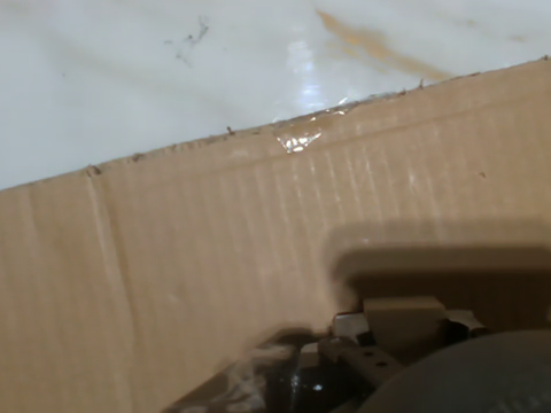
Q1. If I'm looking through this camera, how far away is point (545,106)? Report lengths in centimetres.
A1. 21.4 cm

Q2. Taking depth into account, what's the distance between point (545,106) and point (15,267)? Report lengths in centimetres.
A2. 23.7 cm

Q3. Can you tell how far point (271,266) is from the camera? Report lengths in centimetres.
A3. 22.4 cm

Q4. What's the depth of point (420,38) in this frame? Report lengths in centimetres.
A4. 22.3 cm

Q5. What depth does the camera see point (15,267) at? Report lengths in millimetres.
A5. 233 mm

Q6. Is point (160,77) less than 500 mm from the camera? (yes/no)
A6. yes

